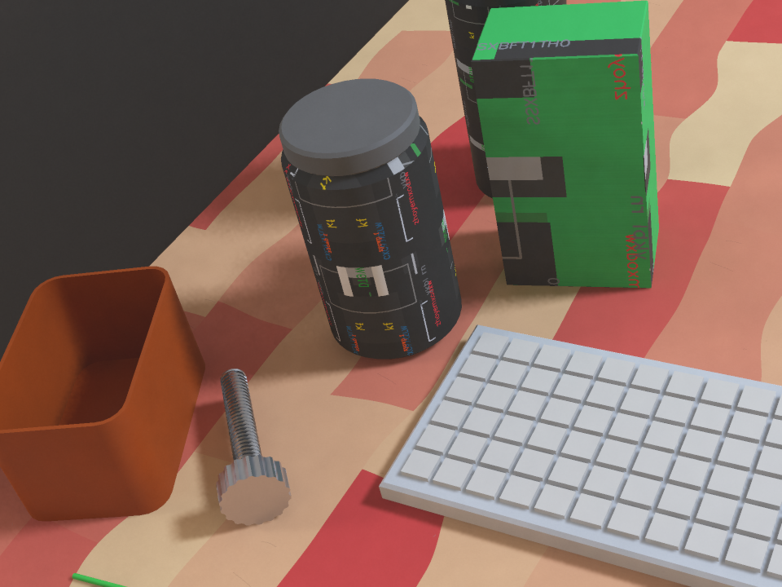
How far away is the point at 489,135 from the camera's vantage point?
0.66m

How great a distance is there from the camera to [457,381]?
658 mm

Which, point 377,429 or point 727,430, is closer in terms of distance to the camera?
point 727,430

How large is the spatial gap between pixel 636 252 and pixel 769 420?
14.0cm

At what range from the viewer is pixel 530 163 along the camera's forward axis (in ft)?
2.20

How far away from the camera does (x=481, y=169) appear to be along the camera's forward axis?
31.58 inches

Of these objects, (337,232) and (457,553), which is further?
(337,232)

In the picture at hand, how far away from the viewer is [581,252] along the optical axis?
704 mm

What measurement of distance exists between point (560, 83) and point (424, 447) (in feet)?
0.69

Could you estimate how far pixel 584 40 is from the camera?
2.057ft

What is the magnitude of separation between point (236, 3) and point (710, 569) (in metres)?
1.00

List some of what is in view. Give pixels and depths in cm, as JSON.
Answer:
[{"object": "jar", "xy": [371, 216], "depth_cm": 63.0}, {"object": "bolt", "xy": [249, 473], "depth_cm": 60.6}]

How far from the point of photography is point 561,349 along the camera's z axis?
0.66 metres

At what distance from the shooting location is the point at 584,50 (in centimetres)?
61.9

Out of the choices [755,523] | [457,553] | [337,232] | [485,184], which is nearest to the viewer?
[755,523]

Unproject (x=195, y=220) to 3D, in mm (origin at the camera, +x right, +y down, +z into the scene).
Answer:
(-144, -54, 858)

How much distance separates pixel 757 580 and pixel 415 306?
24.5 cm

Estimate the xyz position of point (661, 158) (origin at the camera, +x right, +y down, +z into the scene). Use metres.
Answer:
(0.189, -0.094, 0.808)
